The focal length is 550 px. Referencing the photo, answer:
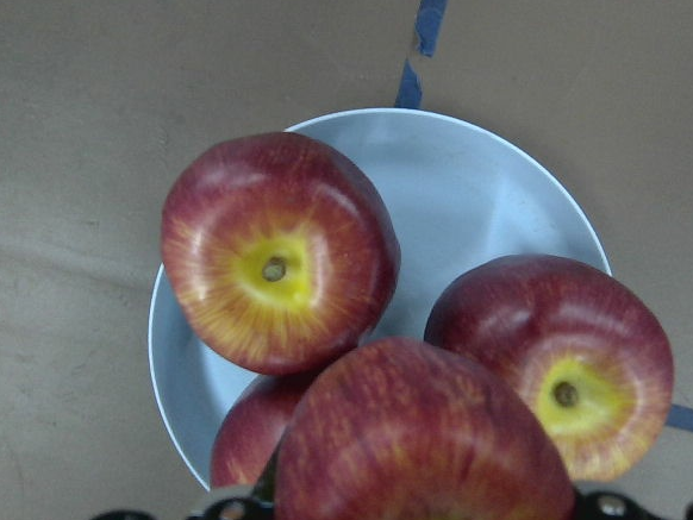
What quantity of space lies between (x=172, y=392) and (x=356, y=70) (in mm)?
148

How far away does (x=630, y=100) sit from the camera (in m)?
0.216

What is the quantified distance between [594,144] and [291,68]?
0.126 m

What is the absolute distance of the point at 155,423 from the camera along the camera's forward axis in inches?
9.57

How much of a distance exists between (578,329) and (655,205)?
0.093 m

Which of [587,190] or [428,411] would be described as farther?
[587,190]

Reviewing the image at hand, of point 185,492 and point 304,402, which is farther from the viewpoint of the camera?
point 185,492

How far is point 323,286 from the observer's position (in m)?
0.162

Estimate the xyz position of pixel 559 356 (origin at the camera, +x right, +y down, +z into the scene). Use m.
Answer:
(0.063, 0.029, 0.163)

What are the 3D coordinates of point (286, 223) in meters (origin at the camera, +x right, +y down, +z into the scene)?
(-0.017, -0.011, 0.159)

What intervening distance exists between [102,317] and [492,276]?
0.163 meters

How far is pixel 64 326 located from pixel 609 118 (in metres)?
0.242

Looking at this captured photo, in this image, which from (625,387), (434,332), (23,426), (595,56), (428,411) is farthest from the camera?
(23,426)

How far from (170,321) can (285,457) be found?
11.6 cm

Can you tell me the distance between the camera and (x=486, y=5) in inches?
8.38

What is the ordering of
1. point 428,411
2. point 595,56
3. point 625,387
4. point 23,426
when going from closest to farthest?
point 428,411
point 625,387
point 595,56
point 23,426

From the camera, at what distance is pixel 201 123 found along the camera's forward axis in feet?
0.735

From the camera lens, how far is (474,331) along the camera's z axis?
171 millimetres

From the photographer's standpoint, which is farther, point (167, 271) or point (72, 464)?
point (72, 464)

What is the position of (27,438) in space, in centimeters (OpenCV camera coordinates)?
(-13.9, 7.8, 24.6)

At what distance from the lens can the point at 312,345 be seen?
166mm

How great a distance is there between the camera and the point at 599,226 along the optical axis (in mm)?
223

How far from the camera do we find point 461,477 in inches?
4.21
